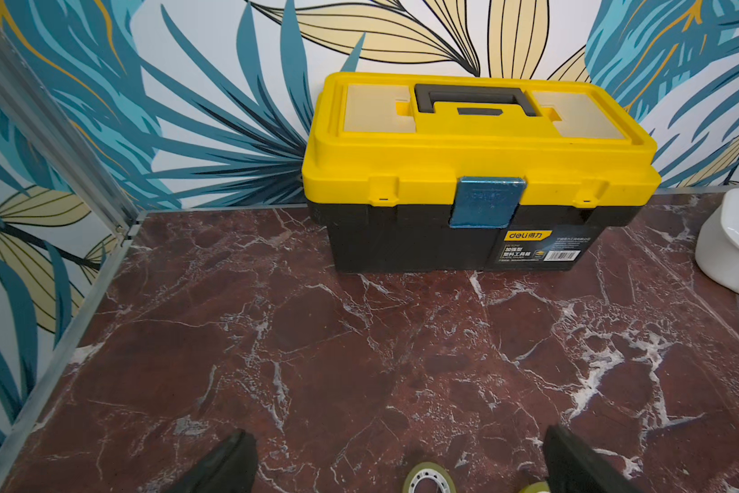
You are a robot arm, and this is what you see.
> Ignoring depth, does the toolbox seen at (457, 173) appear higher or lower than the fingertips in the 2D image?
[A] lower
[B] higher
B
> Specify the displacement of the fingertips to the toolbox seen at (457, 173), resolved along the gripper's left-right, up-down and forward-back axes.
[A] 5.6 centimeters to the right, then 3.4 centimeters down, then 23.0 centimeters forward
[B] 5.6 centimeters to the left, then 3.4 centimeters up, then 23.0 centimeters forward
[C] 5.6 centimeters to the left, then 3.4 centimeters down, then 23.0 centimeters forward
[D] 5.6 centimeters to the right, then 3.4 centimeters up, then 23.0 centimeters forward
D
